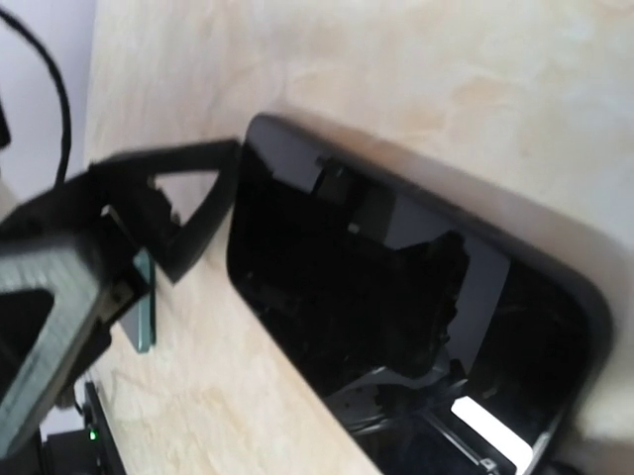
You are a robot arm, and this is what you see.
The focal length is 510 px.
### Determine whether the spot at pixel column 438, row 378 or the spot at pixel column 47, row 186 is closer to the camera. Tell me briefly.
The spot at pixel column 438, row 378 is nearer the lens.

### Would the spot at pixel column 172, row 50 be more than 21 centimeters from the camera in this shot? Reply YES or NO.
YES.

### From where the camera is, is the spot at pixel column 218, row 253 the more distant one compared to the spot at pixel column 88, row 385? Reply YES or NO.
NO.

### I need the actual distance from the spot at pixel column 47, row 186 to the spot at pixel column 37, row 400, not the on-screen one. Tell me briefly.
Somewhere around 54.0 centimeters.

